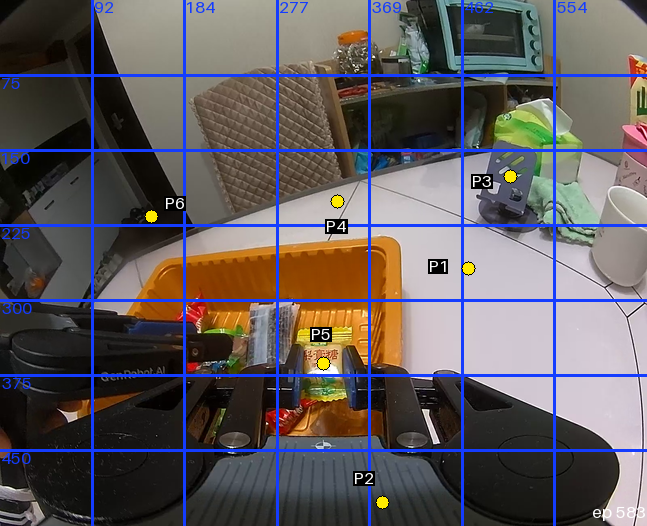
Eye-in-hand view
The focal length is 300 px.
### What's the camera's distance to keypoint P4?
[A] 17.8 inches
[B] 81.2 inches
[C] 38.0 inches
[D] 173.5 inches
[A] 17.8 inches

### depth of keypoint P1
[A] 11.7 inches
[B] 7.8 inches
[A] 11.7 inches

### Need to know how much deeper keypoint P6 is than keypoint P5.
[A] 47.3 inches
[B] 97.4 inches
[B] 97.4 inches

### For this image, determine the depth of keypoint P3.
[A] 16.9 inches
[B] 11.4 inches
[B] 11.4 inches

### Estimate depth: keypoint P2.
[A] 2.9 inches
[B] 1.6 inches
[B] 1.6 inches

